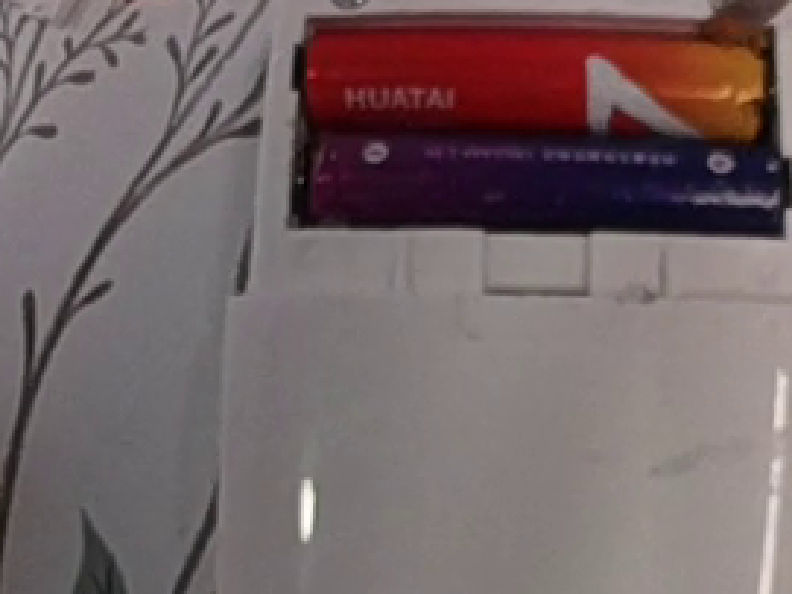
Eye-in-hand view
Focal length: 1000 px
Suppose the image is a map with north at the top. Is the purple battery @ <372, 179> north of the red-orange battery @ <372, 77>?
no

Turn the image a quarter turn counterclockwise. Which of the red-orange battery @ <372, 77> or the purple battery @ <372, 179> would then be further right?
the purple battery

